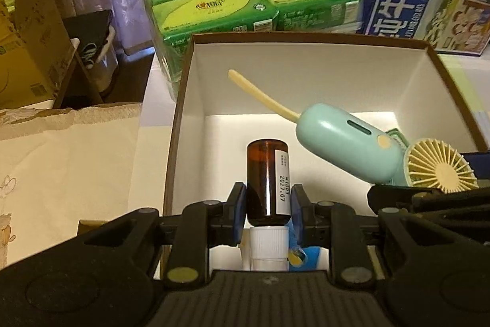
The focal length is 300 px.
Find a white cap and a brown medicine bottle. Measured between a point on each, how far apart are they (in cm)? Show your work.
White cap: pixel (269, 241), depth: about 13.0 cm
Brown medicine bottle: pixel (267, 156), depth: about 14.7 cm
Gap across the image: about 3.8 cm
Depth gap = 14.7 - 13.0 = 1.7 cm
Straight-line distance = sqrt(gap across the image^2 + depth gap^2) = sqrt(3.8^2 + 1.7^2) = 4.2 cm
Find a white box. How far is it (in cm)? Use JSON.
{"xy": [391, 83], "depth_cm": 30.4}
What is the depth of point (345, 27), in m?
0.362
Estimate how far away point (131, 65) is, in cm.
134.2
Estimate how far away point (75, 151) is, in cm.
55.8
